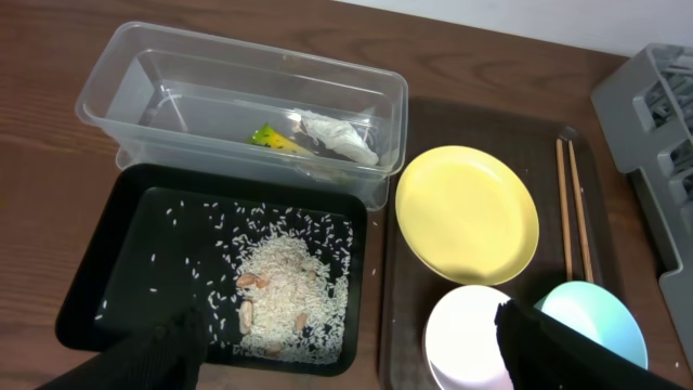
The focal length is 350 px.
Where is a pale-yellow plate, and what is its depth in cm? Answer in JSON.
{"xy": [468, 220], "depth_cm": 44.5}
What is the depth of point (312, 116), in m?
0.450
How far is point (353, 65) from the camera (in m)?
0.396
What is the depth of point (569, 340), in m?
0.067
